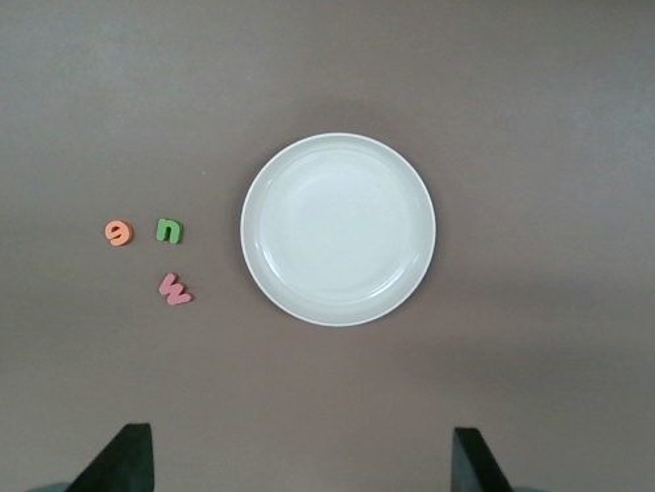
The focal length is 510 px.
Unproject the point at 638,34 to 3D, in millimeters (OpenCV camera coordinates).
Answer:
(311, -211, 499)

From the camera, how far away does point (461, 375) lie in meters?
0.56

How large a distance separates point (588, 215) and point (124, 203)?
0.49 meters

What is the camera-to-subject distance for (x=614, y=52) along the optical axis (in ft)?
1.65

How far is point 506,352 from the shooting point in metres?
0.56

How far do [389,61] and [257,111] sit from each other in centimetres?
14.2

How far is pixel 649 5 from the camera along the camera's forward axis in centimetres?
49.5

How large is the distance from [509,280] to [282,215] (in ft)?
0.83

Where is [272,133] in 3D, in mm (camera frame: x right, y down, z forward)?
(-57, -115, 528)

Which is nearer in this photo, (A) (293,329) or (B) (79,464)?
(A) (293,329)

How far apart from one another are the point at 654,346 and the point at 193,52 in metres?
0.59

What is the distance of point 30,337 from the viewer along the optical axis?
1.883ft

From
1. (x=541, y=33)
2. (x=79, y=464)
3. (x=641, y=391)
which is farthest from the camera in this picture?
(x=79, y=464)

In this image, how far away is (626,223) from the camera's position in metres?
0.53

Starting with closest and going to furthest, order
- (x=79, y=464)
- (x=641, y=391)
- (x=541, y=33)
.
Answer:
1. (x=541, y=33)
2. (x=641, y=391)
3. (x=79, y=464)

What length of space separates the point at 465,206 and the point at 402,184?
74 millimetres

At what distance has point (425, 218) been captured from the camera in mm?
519

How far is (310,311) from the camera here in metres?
0.54

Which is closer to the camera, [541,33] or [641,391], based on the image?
[541,33]

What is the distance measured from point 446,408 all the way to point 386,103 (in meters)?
0.34

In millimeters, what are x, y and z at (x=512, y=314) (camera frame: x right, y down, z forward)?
(202, 75, 552)

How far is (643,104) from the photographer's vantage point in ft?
1.68
